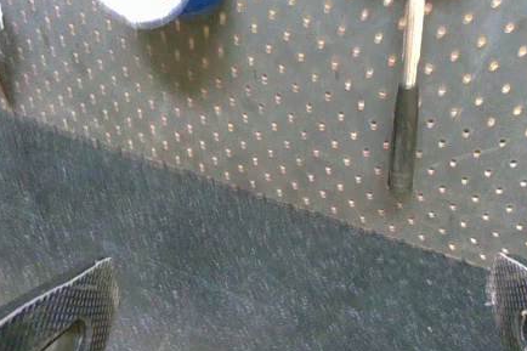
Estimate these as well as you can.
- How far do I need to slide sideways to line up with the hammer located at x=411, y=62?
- Roughly 66 millimetres right.
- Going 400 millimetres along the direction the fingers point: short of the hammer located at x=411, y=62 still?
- no
